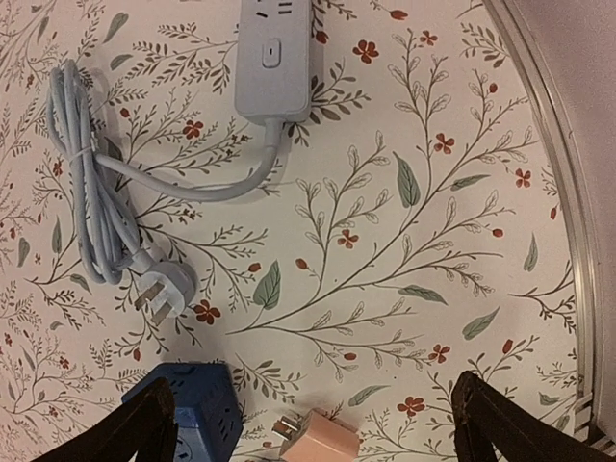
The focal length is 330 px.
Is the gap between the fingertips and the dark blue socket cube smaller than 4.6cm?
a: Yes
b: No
b
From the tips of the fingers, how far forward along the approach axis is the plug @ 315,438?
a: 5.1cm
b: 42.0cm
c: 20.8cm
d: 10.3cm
a
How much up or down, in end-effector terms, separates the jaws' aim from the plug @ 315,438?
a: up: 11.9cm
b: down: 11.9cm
b
